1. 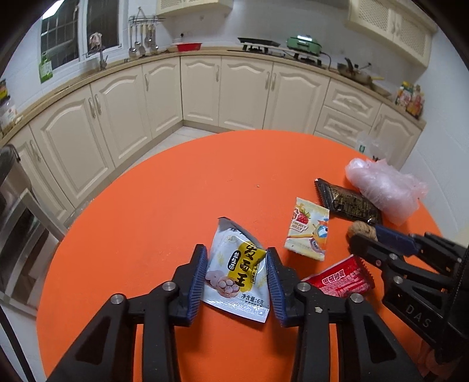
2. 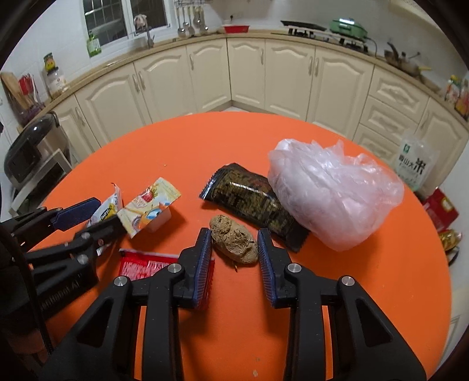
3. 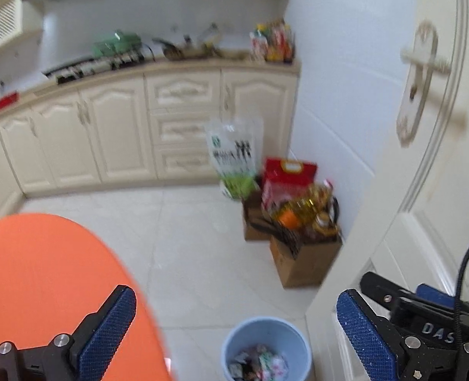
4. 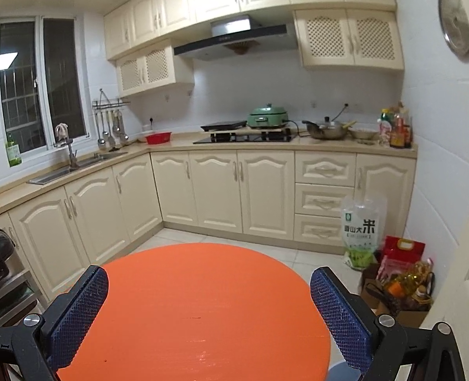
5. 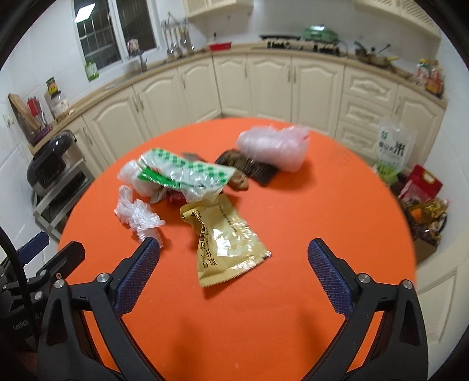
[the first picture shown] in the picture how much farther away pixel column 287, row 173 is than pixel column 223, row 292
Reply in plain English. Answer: Pixel column 287, row 173 is farther by 127 millimeters.
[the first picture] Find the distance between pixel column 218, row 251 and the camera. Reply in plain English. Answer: The depth is 115 millimeters.
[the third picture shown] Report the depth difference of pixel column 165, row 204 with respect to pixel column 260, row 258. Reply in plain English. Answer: 257 millimeters more distance.
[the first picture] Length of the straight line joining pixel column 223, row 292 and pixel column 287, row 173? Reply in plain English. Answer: They're about 172 millimeters apart.
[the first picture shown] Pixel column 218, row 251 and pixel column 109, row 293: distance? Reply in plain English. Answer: Roughly 107 millimeters in a straight line.
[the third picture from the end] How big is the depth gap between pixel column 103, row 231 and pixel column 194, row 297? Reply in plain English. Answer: It's 249 millimeters farther away.
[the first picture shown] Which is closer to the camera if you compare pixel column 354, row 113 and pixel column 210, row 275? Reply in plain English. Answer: Pixel column 210, row 275 is closer to the camera.
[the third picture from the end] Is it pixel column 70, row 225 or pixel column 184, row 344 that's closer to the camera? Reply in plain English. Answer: That's pixel column 70, row 225.
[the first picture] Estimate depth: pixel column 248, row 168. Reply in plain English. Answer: I'd estimate 229 millimeters.
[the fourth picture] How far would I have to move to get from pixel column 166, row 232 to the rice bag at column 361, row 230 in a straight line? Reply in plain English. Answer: 1581 millimeters or so.
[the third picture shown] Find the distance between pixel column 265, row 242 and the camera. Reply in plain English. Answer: Somewhere near 1089 millimeters.
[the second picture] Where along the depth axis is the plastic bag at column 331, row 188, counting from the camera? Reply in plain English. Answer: The depth is 89 millimeters.
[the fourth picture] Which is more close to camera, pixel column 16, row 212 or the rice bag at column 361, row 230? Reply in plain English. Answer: Pixel column 16, row 212 is the nearer one.
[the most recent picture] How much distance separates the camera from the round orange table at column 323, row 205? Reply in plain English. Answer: It's 201 millimeters away.
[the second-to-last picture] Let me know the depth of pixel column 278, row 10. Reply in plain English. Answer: The depth is 1345 millimeters.
